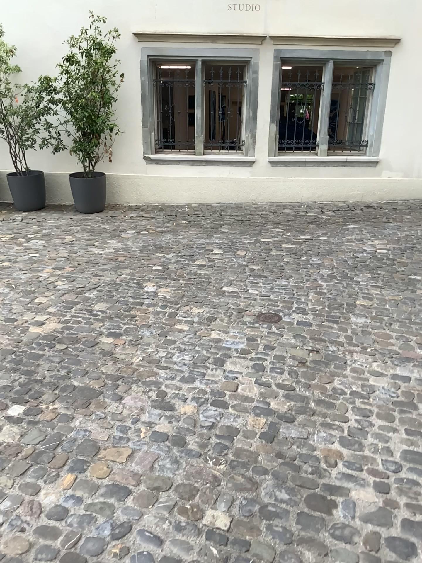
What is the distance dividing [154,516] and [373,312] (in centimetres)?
234

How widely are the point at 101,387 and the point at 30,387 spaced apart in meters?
0.40

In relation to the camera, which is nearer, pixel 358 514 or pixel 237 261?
pixel 358 514

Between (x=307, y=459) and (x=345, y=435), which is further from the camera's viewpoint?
(x=345, y=435)

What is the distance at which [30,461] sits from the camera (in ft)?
6.88

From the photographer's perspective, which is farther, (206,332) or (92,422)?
(206,332)

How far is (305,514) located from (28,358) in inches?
76.9

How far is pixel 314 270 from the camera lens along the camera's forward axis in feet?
14.4

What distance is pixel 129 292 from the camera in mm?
3963

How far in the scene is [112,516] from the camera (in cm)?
180

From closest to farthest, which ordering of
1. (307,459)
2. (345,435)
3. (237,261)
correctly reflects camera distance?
(307,459) → (345,435) → (237,261)

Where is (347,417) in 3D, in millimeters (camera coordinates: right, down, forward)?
(695, 721, 2369)

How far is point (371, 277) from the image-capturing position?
13.7ft

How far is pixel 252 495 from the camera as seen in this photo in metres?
1.91

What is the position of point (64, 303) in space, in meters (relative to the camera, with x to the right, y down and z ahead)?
(-1.18, 0.23, 3.77)

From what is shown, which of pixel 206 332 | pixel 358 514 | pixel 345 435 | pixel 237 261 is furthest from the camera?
pixel 237 261

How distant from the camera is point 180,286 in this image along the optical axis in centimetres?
408

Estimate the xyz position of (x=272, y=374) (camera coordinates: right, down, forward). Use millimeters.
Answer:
(367, 579, 2752)

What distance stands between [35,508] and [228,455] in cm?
83

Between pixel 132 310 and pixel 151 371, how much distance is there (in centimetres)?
92

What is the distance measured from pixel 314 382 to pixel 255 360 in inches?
15.9

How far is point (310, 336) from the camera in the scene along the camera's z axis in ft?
10.5

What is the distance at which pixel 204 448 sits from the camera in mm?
2164
